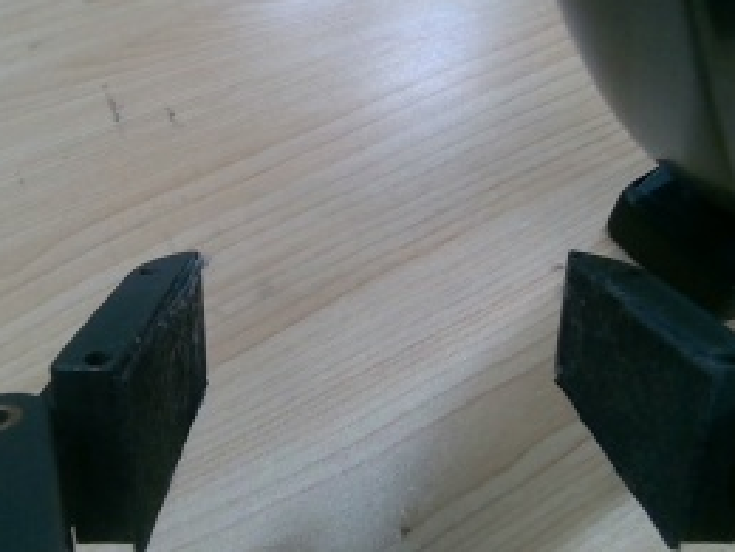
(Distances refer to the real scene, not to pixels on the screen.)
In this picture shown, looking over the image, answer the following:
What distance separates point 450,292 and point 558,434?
50 millimetres

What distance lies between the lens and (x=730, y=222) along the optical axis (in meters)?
0.177

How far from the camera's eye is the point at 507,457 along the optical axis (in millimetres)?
158

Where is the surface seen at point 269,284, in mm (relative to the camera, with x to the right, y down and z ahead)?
(-31, 3, 193)

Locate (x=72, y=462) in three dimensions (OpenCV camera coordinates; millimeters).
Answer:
(-34, 22, 69)

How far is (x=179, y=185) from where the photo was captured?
0.221m

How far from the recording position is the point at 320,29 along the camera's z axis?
0.913ft

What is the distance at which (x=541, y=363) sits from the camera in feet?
0.570

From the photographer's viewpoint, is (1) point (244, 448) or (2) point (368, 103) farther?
(2) point (368, 103)

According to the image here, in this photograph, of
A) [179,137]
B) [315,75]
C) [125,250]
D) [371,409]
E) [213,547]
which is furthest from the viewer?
[315,75]

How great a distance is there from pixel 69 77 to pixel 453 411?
22.5 cm

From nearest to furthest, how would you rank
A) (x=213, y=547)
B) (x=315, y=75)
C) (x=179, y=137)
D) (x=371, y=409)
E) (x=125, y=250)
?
(x=213, y=547) < (x=371, y=409) < (x=125, y=250) < (x=179, y=137) < (x=315, y=75)

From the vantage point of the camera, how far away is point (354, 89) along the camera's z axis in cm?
25.1

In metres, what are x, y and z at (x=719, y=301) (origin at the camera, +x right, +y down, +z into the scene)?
(0.094, 0.007, 0.173)

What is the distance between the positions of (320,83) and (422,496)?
0.562ft

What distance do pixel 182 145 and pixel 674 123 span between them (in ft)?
0.588

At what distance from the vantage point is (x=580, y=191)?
21.2cm

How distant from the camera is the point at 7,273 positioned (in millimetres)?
199

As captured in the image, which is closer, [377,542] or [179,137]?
[377,542]

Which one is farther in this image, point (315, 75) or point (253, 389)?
point (315, 75)

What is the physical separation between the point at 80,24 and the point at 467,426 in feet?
0.883

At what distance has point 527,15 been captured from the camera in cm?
27.8

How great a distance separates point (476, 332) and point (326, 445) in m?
0.054
